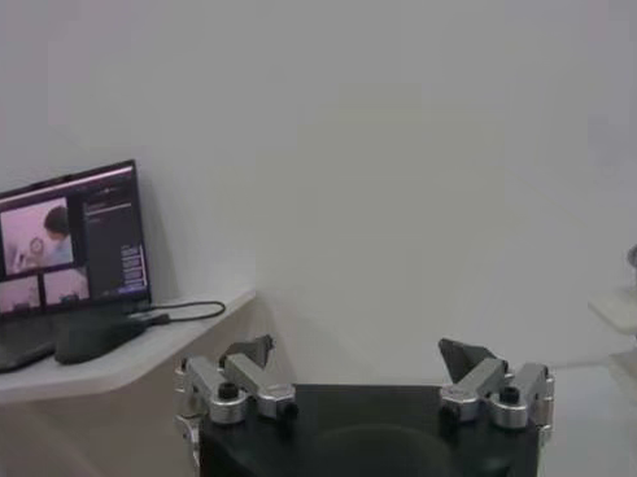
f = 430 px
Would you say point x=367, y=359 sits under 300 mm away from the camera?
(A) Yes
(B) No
B
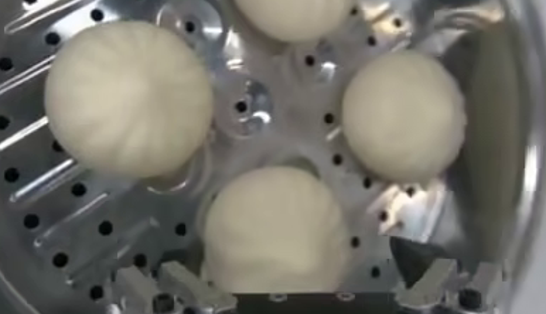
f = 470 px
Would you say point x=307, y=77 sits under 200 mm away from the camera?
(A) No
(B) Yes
A
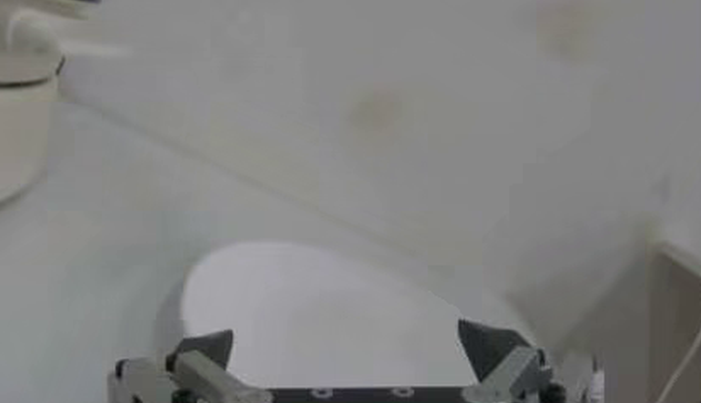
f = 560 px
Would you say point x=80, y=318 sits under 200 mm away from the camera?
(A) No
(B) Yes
A
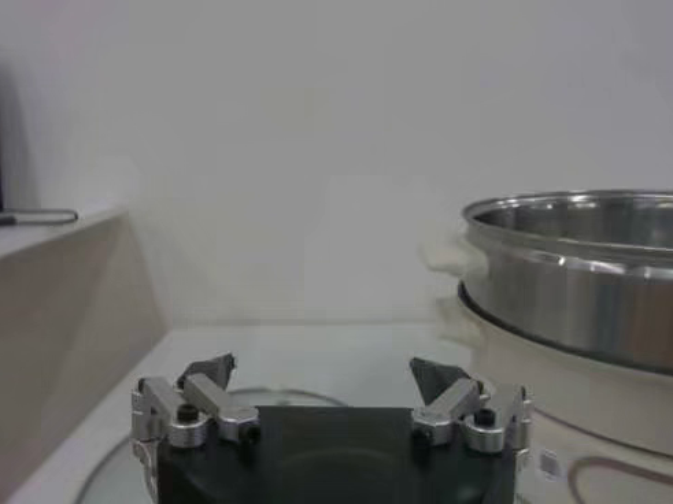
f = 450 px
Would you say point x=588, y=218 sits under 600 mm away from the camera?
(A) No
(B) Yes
B
